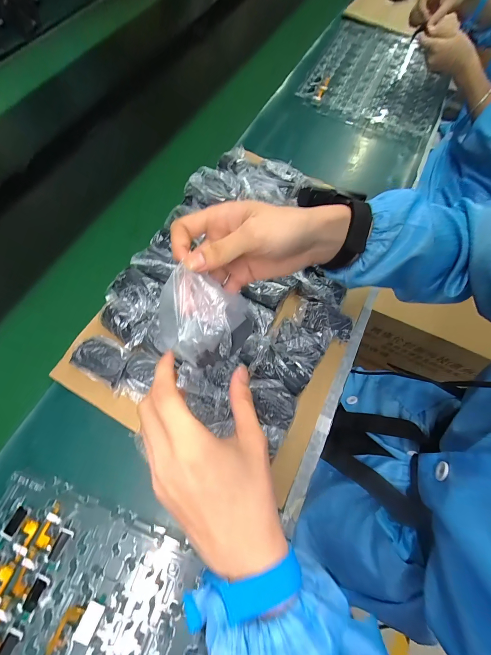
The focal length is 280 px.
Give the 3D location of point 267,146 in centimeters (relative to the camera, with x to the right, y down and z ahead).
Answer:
(5.4, -45.2, 69.7)

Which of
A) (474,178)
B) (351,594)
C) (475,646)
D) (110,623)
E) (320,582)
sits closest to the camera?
(320,582)

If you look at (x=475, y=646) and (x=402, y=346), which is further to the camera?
(x=402, y=346)

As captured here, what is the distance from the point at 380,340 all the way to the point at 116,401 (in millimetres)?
651

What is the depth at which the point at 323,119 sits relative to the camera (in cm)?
62.7

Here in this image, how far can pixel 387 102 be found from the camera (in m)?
0.632

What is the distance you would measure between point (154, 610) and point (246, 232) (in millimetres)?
388

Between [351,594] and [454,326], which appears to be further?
[454,326]

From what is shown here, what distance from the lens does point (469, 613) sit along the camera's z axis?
23.5cm

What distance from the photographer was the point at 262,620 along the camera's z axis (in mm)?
167

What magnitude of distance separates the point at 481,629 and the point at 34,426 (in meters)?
0.492

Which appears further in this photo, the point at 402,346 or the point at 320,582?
the point at 402,346

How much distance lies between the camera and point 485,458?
0.255 metres

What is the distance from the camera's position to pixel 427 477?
31.1 centimetres

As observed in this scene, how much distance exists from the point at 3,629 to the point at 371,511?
43.2 centimetres

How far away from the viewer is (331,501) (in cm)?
42.3

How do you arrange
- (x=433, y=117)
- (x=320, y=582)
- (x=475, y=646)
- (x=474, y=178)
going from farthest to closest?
(x=474, y=178), (x=433, y=117), (x=475, y=646), (x=320, y=582)

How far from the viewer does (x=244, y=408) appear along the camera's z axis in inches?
8.76

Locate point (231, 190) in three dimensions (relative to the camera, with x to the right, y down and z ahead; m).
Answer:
(-0.023, -0.232, 0.473)

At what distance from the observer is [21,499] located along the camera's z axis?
1.052ft

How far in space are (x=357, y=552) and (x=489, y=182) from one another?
0.875 metres

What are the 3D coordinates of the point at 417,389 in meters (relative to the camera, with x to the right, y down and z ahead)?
(0.296, 0.106, 0.479)

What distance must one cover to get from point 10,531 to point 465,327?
82.1cm
